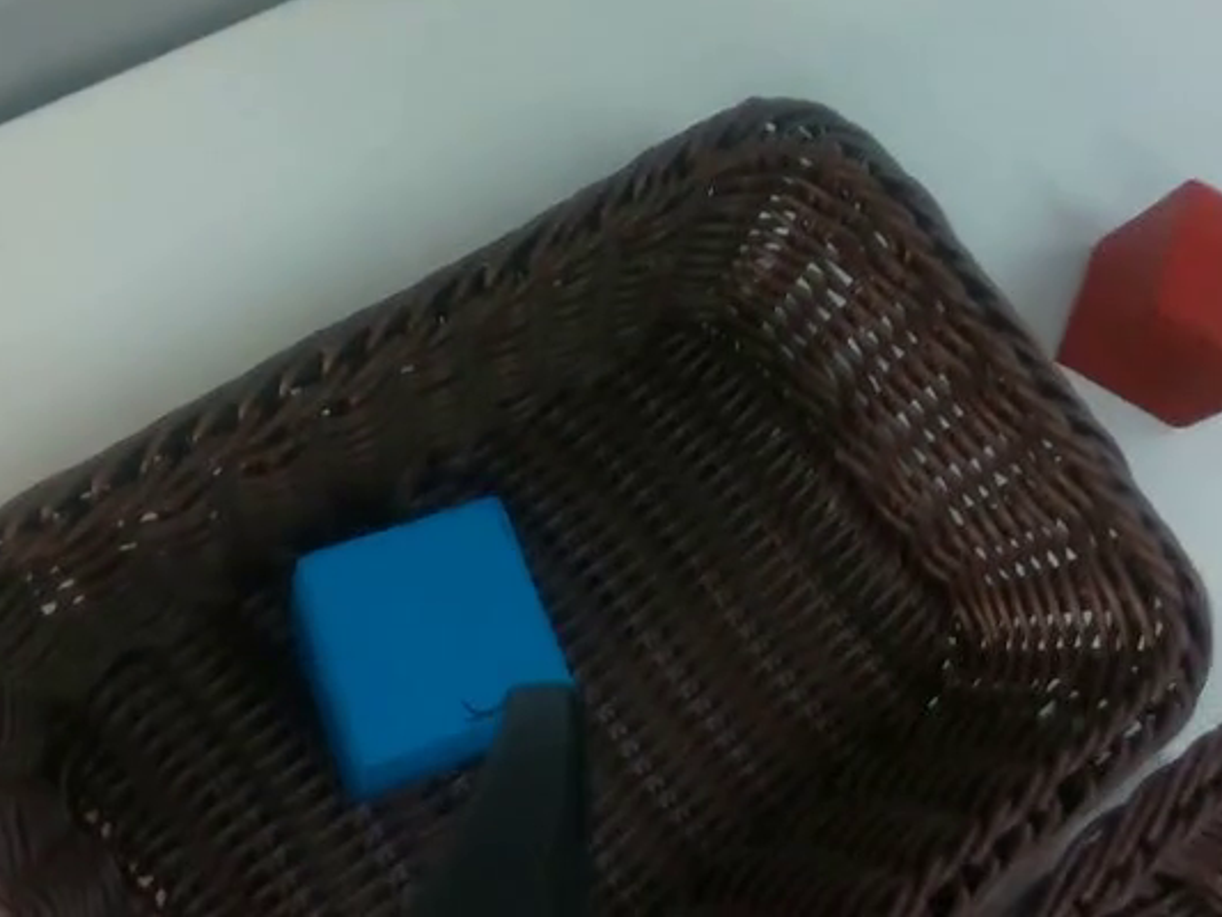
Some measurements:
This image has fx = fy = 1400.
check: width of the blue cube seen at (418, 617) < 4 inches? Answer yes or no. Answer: yes
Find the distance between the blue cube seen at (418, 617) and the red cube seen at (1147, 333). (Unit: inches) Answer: approx. 9.7 inches
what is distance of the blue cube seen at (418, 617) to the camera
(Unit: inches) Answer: approx. 12.3 inches
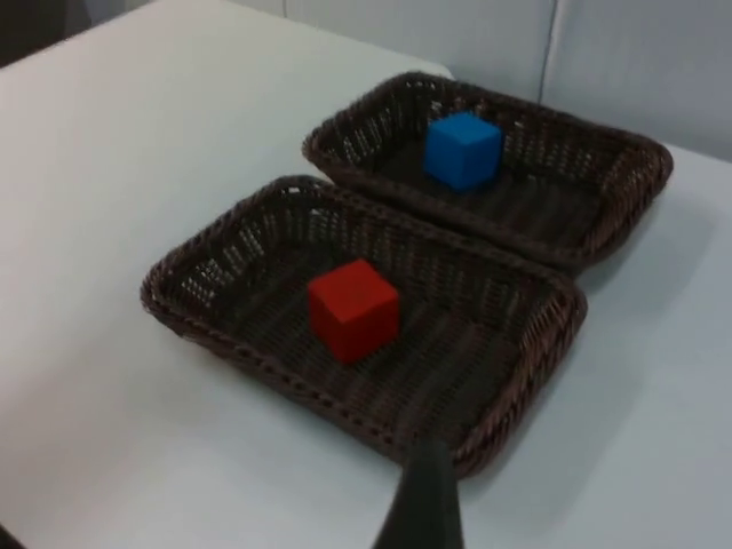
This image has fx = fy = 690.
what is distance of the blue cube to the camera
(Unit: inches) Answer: approx. 24.4 inches
